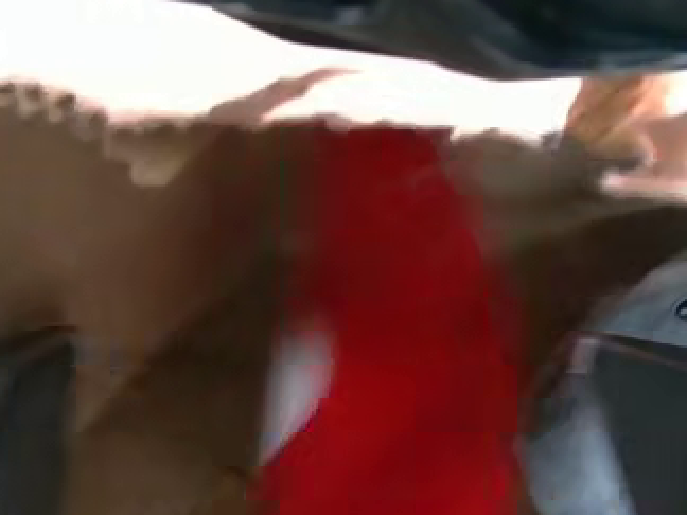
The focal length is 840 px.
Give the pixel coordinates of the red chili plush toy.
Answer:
(376, 477)

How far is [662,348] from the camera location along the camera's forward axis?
9.9 cm

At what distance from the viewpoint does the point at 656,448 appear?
0.307 feet

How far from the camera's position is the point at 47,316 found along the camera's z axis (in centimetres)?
10.0

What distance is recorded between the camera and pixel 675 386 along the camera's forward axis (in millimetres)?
92

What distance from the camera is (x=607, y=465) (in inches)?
4.36

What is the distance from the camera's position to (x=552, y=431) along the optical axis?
0.111m

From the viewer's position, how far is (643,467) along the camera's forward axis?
0.317 ft

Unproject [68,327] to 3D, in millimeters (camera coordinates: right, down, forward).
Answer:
(-32, 8, 94)

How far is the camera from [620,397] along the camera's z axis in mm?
102
